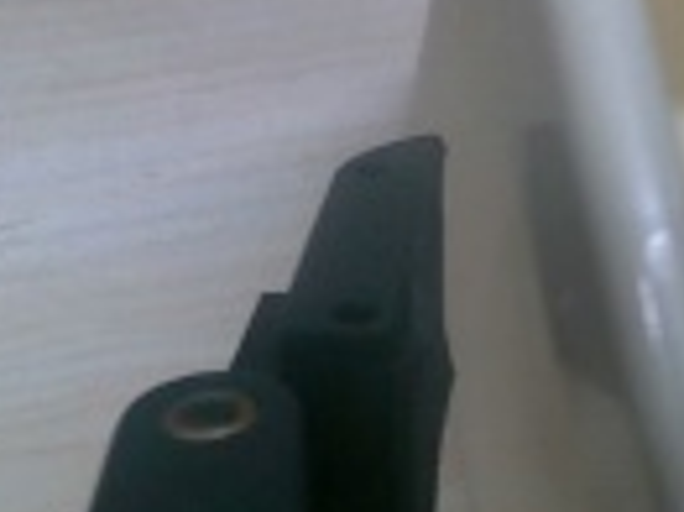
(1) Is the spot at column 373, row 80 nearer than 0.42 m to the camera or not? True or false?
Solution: True.
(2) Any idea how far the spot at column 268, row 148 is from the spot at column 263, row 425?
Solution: 0.171 m.
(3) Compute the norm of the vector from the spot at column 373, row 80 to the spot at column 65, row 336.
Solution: 0.081 m.
